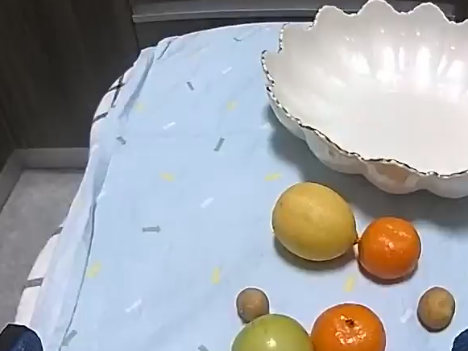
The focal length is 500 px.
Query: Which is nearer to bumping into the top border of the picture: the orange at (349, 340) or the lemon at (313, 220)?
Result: the lemon
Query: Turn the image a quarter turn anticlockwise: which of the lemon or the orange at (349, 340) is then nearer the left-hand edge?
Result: the lemon
